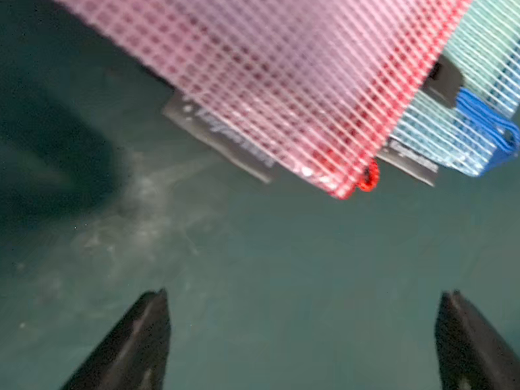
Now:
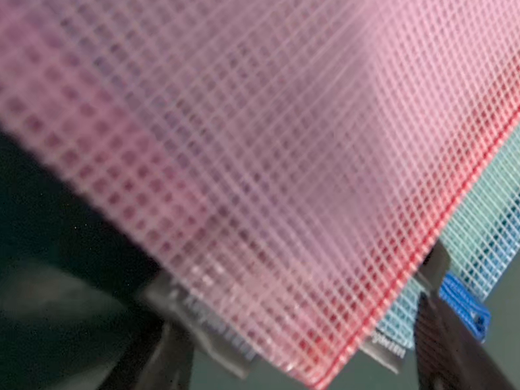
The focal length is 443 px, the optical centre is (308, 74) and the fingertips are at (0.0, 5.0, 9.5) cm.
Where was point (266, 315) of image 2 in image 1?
[274, 129]
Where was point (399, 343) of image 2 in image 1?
[428, 157]
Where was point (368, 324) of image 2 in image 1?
[376, 139]
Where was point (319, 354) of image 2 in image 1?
[333, 164]
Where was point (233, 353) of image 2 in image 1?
[253, 160]
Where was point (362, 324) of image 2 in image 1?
[370, 139]
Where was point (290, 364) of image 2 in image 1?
[306, 171]
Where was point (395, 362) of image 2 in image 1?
[428, 175]
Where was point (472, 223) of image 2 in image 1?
[484, 44]
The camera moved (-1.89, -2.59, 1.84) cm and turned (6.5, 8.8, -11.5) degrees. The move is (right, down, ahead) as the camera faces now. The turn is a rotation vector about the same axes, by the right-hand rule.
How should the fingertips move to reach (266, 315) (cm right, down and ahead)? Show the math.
In image 1: (274, 129)
Lens distortion: small
Without the rotation = (274, 129) rotated by (-6.5, -8.8, 11.5) degrees = (187, 168)
Parallax in y = 168 - 315 = -147 px
Pixels from centre = 168 - 74 = 94 px
Depth = (focal length * move down - pixels from centre * move ahead) / parallax = (443 * (-2.59) - 94 * 1.84) / (-147) = (-1147.37 - 172.96) / (-147) = -1320.33 / (-147) = 9.0 cm
Right of the camera: about -0.9 cm
Down from the camera: about 4.6 cm
From the fingertips = (right, down, depth) - fingertips = (-0.9, 4.6, 9.0) - (0.0, 5.0, 9.5) = (-0.9, -0.4, -0.5) cm
Between the fingers? yes
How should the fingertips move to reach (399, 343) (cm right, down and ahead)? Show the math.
In image 1: (428, 157)
Lens distortion: small, but non-square pixels can throw off triangulation
Depth: about 13.4 cm
Right of the camera: about 2.8 cm
Down from the camera: about 7.6 cm
From the fingertips = (right, down, depth) - fingertips = (2.8, 7.6, 13.4) - (0.0, 5.0, 9.5) = (2.8, 2.6, 3.9) cm
Between the fingers? no
